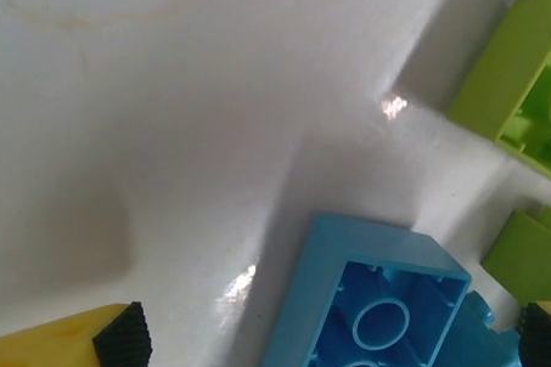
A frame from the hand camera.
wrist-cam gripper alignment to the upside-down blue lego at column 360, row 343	Right: 6 mm, down: 9 mm.
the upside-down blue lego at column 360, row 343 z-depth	101 mm.
